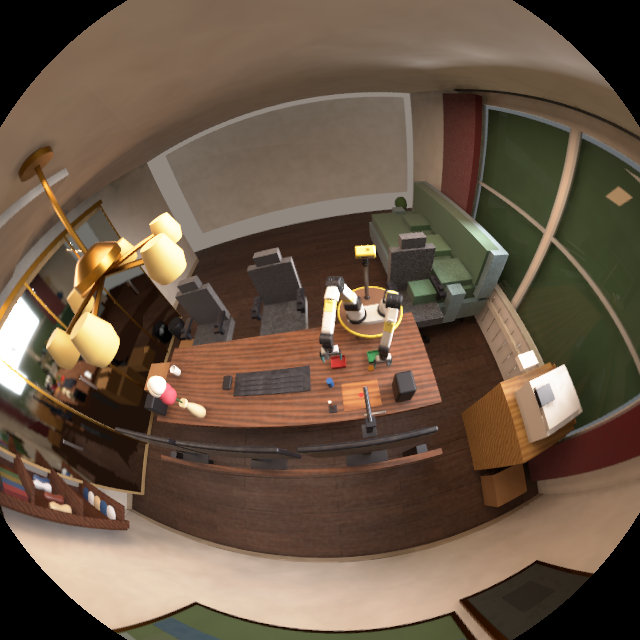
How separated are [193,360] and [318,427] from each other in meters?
1.507

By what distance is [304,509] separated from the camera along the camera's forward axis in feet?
5.504

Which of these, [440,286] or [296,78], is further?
[440,286]

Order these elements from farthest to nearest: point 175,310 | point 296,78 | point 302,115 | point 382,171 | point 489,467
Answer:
point 382,171 > point 302,115 > point 175,310 > point 489,467 > point 296,78

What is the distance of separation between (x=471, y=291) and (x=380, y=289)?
113.5cm

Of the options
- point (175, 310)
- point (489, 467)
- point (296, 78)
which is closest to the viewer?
point (296, 78)

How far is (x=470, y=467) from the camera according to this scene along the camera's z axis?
158.9 centimetres

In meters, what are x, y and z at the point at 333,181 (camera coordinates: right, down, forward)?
(0.366, -3.754, 5.304)

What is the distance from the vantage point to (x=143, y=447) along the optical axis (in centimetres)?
212.2

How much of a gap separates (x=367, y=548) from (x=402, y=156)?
24.934 ft

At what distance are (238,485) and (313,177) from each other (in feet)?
21.517

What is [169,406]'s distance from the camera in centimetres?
177.9

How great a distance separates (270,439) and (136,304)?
107.95 inches

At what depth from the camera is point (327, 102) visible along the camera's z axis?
3556 mm

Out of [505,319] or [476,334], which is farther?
[476,334]

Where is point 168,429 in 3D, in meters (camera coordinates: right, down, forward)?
(-2.125, 1.536, 2.396)

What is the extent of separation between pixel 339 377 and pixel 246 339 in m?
1.000

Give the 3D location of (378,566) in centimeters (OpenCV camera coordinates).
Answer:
(48.7, 205.1, 100.6)

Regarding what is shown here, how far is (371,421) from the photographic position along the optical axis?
1176 millimetres

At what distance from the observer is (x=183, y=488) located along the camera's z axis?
6.118 feet

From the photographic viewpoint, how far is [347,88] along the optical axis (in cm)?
191.5

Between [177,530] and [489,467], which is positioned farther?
[177,530]

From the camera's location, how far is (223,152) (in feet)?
14.152
